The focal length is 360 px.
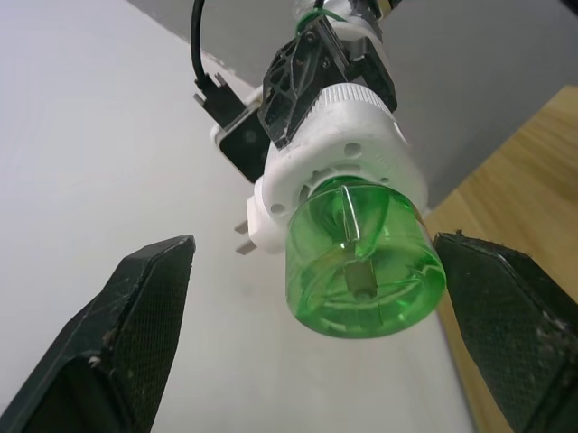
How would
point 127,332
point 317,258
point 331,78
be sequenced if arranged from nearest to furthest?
1. point 127,332
2. point 317,258
3. point 331,78

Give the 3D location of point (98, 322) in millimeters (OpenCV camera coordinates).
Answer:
(-33, 19, 61)

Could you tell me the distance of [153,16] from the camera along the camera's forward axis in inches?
23.70

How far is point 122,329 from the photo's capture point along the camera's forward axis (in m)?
0.061

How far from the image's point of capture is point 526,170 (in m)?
0.466

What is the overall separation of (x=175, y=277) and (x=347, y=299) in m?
0.047

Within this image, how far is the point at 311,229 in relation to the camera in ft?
0.342

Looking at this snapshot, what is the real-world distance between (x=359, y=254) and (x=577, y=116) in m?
0.506

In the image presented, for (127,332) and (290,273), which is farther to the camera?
(290,273)

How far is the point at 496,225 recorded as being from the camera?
0.459 meters

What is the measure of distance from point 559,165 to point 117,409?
20.40 inches

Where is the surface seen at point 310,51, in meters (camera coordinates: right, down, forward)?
(0.009, -0.066, 0.145)

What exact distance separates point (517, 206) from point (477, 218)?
5.9cm

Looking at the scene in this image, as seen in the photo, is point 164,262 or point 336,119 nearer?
point 164,262

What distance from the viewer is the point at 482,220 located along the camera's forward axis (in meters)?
0.490

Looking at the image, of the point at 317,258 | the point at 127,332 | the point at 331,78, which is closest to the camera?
the point at 127,332

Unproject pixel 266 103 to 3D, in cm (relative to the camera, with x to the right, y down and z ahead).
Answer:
(-0.8, -4.3, 13.9)

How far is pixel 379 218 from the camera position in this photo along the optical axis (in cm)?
9.8

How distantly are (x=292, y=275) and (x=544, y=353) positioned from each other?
0.059 m

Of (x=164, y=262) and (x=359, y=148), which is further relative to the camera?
(x=359, y=148)

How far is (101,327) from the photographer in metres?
0.060

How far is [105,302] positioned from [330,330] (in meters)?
0.064

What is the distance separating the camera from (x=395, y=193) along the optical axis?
0.107 m
